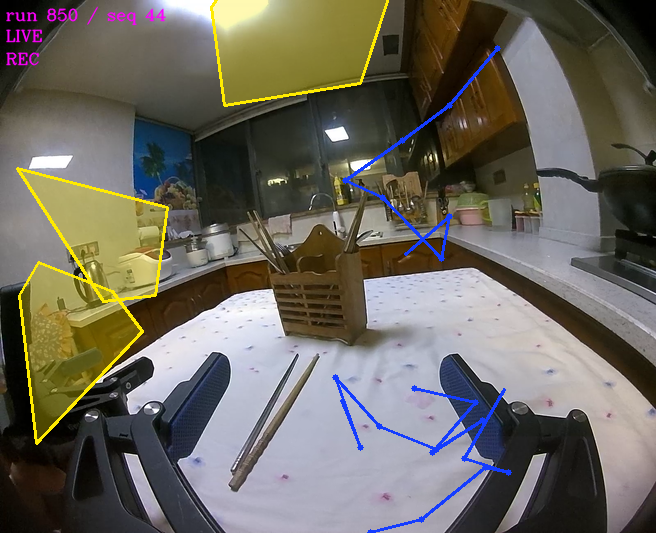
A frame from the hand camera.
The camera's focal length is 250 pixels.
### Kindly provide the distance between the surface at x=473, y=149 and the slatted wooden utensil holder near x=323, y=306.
1.362 m

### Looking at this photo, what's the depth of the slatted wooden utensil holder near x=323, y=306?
0.384 m

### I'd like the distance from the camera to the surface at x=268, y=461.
0.174 m

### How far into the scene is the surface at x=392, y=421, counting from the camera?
0.204 m

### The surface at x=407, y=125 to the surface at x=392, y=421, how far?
2.260 m

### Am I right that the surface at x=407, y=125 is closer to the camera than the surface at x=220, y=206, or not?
yes

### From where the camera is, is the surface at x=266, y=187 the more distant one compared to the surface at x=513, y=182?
yes

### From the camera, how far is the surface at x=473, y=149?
1.136 m

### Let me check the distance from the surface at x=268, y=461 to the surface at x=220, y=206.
2.572 m

